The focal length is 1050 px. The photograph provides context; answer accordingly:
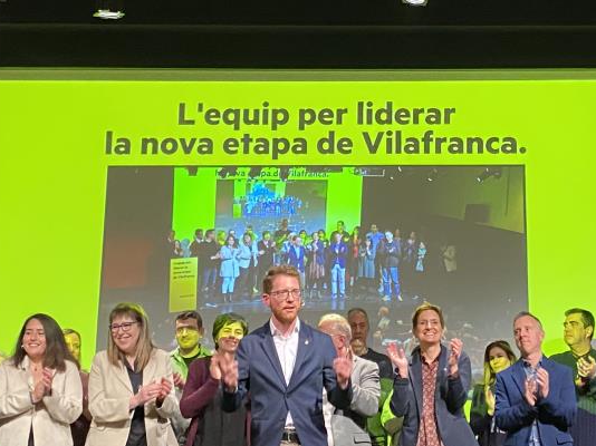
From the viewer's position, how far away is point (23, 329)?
5383 mm

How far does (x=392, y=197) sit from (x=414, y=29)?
4.20 feet

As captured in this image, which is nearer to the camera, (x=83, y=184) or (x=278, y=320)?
(x=278, y=320)

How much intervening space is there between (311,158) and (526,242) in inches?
62.0

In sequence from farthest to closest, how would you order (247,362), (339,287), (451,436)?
1. (339,287)
2. (451,436)
3. (247,362)

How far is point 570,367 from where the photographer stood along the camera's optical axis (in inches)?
234

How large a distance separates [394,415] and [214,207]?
207 cm

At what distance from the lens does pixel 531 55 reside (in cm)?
743

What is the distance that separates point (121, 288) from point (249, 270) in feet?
2.79

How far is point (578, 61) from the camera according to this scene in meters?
7.38

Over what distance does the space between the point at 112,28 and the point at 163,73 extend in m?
0.49

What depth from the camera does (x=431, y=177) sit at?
23.6ft

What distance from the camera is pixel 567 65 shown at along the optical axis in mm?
7372

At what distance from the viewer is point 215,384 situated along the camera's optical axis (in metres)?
4.84

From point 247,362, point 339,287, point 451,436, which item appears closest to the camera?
point 247,362

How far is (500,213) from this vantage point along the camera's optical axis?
7.09m

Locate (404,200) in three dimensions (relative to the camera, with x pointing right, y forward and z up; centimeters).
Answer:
(73, 716, 16)

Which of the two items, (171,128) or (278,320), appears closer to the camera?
(278,320)

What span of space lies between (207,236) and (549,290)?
2.32 meters

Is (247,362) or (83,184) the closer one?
(247,362)

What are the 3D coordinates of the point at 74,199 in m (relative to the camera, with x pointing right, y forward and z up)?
(-1.50, 7.29, 0.17)

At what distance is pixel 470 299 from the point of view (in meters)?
6.93

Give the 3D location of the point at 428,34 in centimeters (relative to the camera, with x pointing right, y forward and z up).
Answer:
(94, 754, 137)
